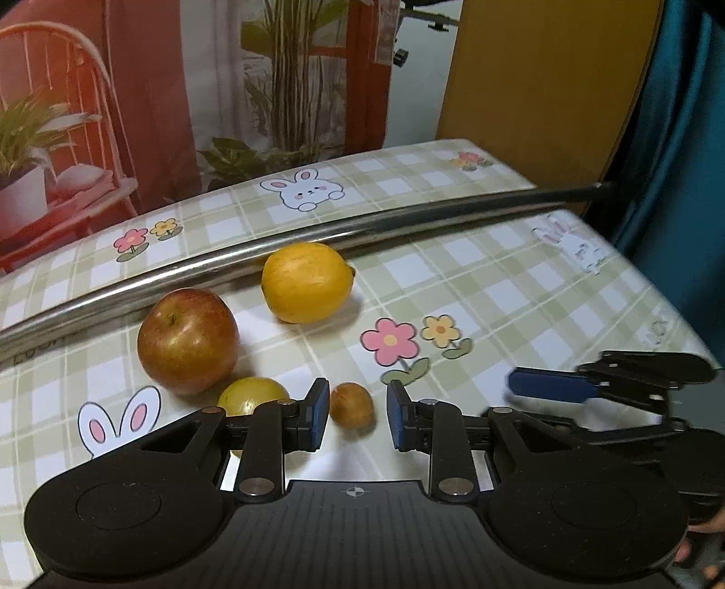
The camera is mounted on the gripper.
With only leftward moves allowed in the camera's view, which of the red apple or the yellow lemon should be moved to close the gap between them? the yellow lemon
If the image is read out row by row starting from the top, is the small brown fruit @ (x=351, y=404) reached before the yellow lemon? no
If you swept your eyes up from the bottom edge of the picture, which of the yellow lemon or the small brown fruit @ (x=351, y=404) would you come to first? the small brown fruit
If a vertical crop line were drawn between the yellow lemon and the red apple, which side, left or right, should you keep to retain the red apple? left
